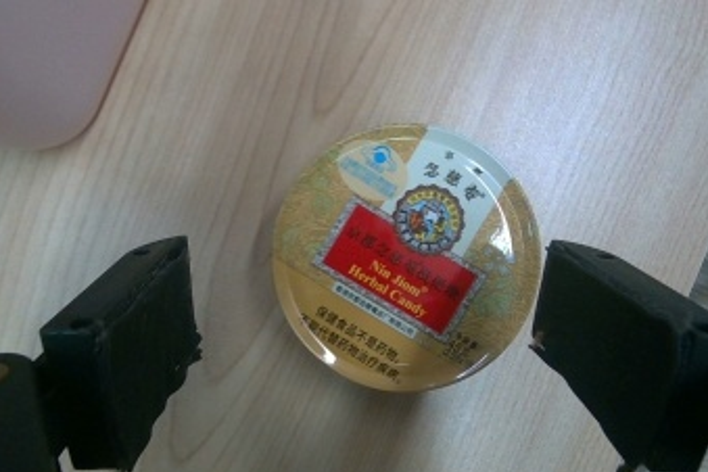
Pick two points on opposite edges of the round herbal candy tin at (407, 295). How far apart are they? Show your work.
Real size ≈ 6.7 cm
Endpoints: (407, 126), (407, 389)
Size in the image = 389 − 126 = 263 px
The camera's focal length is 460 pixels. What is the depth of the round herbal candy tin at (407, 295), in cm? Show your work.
Depth = focal length × real size ÷ size in the image = 460 × 6.7 ÷ 263 = 11.7 cm
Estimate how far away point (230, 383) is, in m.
0.14
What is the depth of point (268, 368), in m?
0.14
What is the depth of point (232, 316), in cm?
14.2
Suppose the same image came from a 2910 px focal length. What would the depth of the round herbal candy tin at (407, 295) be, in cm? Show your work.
Depth = focal length × real size ÷ size in the image = 2910 × 6.7 ÷ 263 = 74.1 cm
